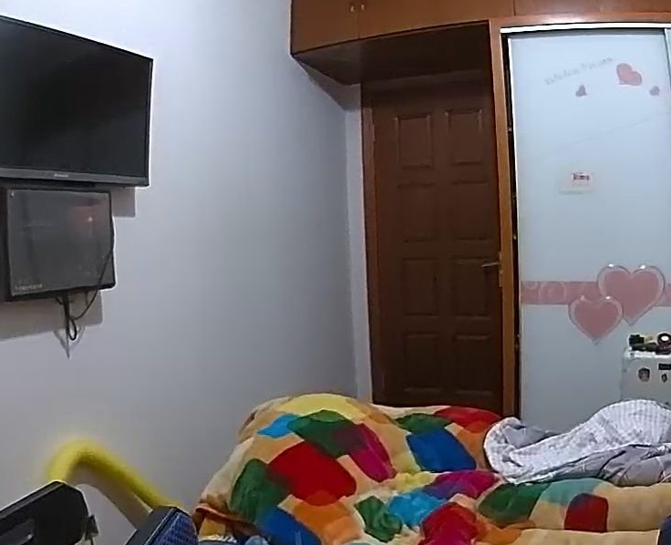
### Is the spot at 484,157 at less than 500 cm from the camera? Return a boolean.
True

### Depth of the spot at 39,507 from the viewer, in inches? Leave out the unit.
5.1

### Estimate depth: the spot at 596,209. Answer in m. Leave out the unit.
2.182

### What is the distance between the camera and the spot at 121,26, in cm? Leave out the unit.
173.3

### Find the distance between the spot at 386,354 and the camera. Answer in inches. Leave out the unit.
130.5

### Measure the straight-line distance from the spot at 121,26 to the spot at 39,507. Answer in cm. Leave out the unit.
196.9

